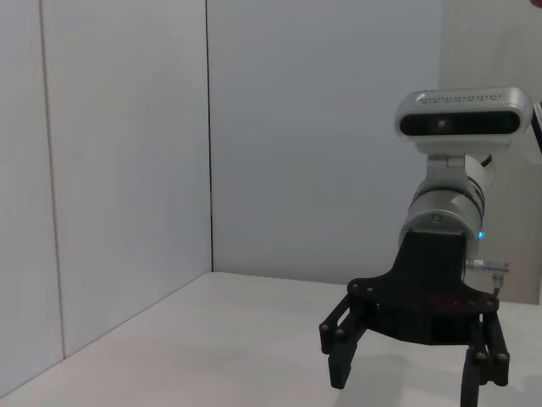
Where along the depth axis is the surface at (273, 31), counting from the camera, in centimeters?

Close to 83.8 centimeters.

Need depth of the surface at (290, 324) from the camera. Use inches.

About 27.9 inches.

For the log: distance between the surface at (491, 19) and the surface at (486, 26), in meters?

0.024 meters or so.

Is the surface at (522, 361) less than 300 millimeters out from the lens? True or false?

false

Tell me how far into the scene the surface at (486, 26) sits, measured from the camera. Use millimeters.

The depth is 1514 millimeters.

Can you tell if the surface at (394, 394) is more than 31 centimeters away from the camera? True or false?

true

